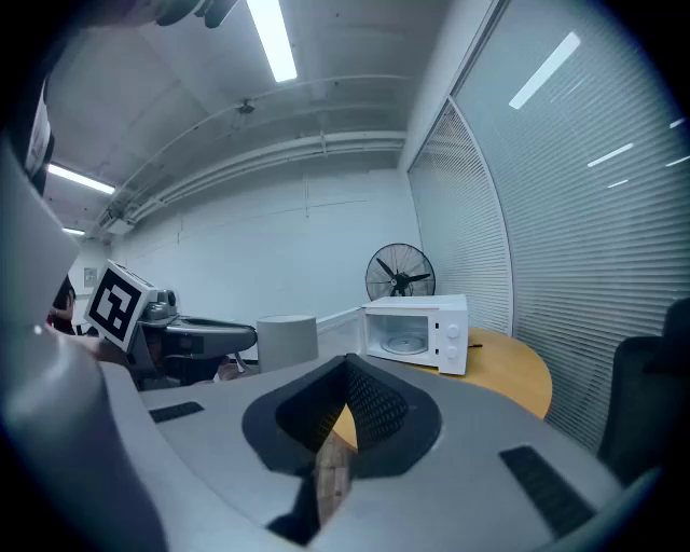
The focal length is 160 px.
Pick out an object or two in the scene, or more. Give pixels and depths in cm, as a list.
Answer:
- cup [286, 339]: 17.3 cm
- microwave [419, 331]: 80.7 cm

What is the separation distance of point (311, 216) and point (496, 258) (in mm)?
1965

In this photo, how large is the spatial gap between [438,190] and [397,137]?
3.057 ft

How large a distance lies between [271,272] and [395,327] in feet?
5.576

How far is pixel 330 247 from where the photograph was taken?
1.992m

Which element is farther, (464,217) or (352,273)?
(352,273)

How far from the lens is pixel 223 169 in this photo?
1.605 m

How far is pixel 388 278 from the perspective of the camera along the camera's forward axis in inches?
65.52

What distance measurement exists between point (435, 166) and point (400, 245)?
81.1cm

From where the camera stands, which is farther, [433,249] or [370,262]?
[370,262]

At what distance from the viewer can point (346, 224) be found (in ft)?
6.581

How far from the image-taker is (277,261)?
2002 millimetres

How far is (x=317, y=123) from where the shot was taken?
1.653 meters

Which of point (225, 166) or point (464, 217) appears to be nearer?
point (464, 217)

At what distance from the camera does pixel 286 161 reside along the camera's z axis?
5.688 feet

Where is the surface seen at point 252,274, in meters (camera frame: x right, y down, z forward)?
(-1.247, -0.005, 1.999)

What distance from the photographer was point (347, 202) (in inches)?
79.92

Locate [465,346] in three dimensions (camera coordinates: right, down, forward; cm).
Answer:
(39.2, 23.8, 44.4)
